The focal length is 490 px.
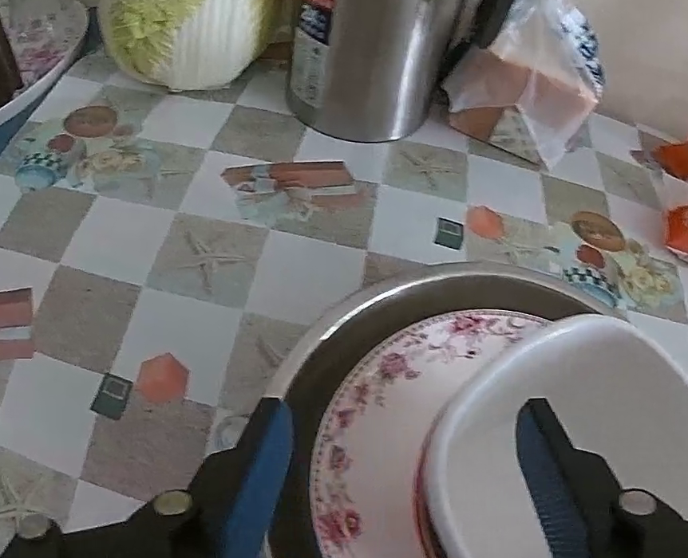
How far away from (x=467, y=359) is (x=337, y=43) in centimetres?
23.1

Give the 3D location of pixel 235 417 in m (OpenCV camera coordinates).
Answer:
(-0.060, 0.074, 0.254)

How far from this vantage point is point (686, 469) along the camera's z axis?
138 mm

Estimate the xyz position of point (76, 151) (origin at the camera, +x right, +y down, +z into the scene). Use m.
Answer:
(-0.216, -0.101, 0.341)

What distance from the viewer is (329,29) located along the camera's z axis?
31.0cm

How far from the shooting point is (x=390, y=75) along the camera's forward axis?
33.7 centimetres

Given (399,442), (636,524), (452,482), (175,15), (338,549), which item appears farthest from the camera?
(175,15)

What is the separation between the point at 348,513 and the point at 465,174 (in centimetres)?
27.5

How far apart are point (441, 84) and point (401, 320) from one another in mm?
231

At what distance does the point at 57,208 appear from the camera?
0.31 m

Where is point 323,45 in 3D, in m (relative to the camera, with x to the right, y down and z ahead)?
(-0.018, -0.166, 0.321)

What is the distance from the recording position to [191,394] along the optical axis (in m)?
0.26

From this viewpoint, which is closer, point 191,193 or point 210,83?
point 191,193

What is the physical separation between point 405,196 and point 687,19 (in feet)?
1.20

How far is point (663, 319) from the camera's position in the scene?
323 millimetres

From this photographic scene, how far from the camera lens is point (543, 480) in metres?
0.09

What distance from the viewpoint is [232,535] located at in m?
0.07

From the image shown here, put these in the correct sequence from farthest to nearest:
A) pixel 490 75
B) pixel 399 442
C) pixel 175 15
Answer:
pixel 490 75
pixel 175 15
pixel 399 442

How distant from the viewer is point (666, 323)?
12.63 inches

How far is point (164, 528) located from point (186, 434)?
0.19 meters

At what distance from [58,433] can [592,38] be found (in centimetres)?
48.5

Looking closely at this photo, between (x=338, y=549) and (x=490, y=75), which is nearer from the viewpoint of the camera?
(x=338, y=549)

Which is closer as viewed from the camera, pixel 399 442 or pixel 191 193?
pixel 399 442
